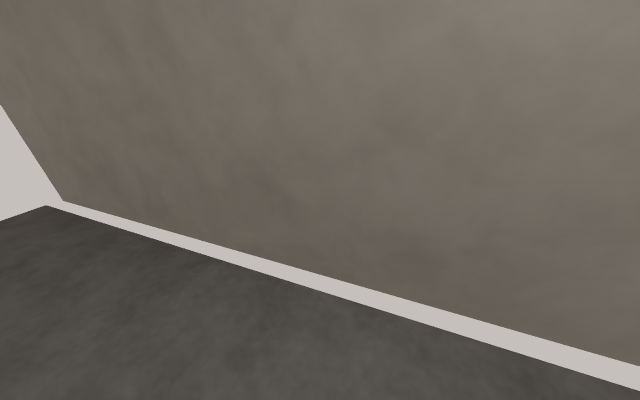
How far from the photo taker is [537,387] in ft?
2.79

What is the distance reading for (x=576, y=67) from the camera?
0.60m

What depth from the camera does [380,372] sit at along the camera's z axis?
35.74 inches

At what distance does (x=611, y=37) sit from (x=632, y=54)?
0.07 metres

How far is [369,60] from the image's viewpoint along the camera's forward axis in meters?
0.77

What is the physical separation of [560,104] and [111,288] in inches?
85.38

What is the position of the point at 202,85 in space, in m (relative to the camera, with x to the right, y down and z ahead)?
(-0.555, -0.541, 1.064)

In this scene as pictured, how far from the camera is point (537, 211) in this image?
79.0cm

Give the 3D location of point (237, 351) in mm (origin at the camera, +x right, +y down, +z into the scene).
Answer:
(-363, 667, 992)

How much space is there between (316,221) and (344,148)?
42.5cm

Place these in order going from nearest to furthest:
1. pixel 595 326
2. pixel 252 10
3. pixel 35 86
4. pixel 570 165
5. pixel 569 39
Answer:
pixel 569 39, pixel 570 165, pixel 252 10, pixel 595 326, pixel 35 86

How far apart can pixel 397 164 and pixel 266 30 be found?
714 mm

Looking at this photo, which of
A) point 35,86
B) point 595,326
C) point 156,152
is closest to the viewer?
point 595,326

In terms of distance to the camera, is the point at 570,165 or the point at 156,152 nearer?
the point at 570,165

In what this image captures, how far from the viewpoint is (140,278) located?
1.38m

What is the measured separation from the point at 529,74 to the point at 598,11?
16.0 centimetres

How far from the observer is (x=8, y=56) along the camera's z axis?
1531 millimetres

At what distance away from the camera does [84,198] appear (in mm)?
2105

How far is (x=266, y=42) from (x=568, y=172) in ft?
3.71

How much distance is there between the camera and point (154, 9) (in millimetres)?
979

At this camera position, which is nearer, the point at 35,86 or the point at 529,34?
the point at 529,34

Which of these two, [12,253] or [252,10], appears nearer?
[252,10]

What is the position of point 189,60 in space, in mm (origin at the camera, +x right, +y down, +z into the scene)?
(-596, -637, 1029)
